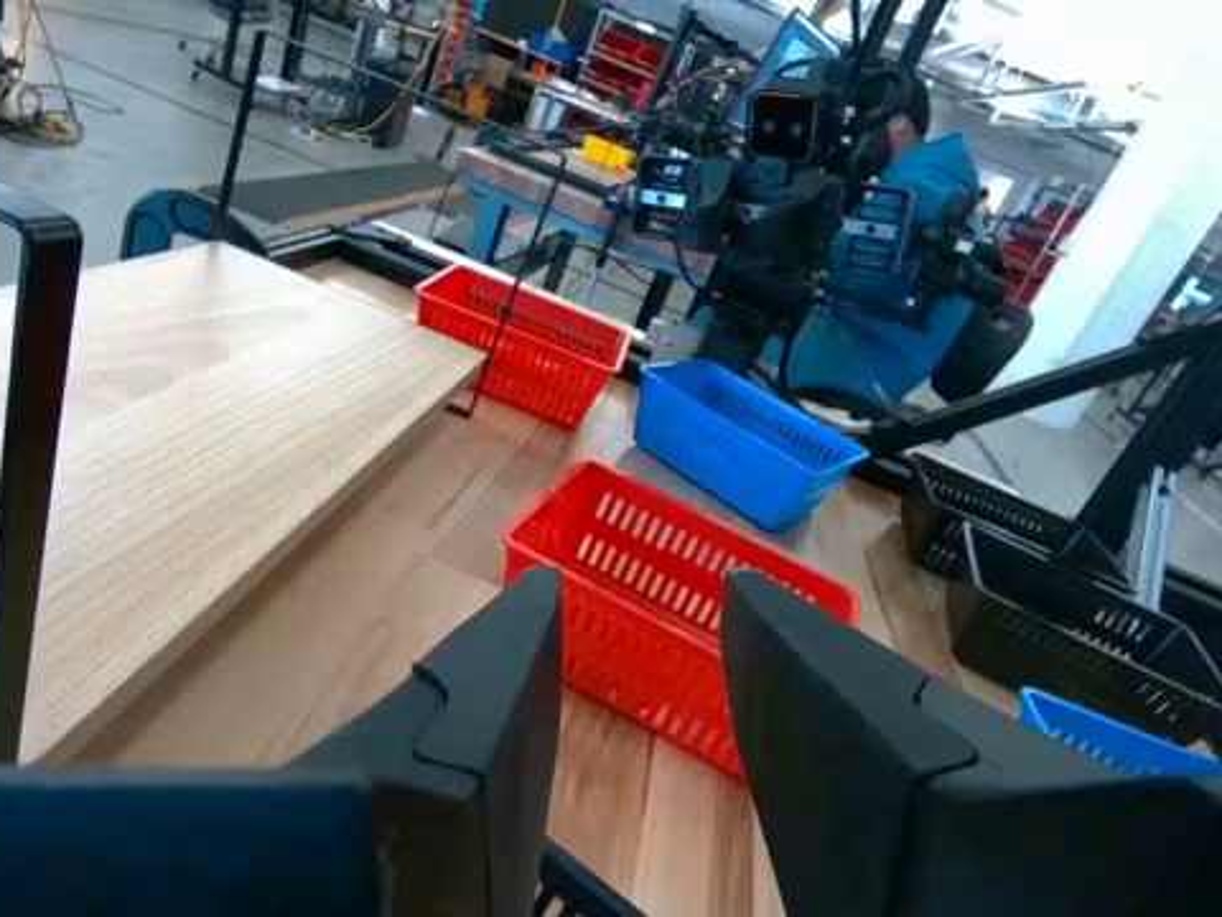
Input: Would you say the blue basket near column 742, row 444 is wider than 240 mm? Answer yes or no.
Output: no
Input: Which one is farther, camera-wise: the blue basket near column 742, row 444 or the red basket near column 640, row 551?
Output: the blue basket
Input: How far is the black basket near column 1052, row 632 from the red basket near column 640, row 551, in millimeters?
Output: 270 mm
